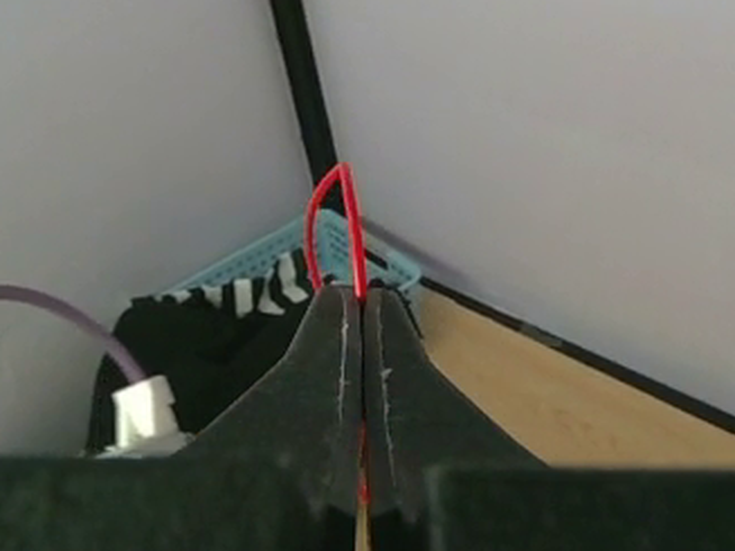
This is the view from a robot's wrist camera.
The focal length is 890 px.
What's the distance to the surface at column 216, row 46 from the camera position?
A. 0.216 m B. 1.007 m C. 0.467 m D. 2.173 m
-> B
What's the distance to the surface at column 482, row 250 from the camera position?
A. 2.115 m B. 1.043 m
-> B
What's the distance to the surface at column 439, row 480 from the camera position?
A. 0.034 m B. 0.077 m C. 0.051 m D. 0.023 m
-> A
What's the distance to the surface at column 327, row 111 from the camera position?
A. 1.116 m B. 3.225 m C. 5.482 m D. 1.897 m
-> A
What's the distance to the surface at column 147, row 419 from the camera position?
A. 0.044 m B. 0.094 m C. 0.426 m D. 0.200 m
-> C
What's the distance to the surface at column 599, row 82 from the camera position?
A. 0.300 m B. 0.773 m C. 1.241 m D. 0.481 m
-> B
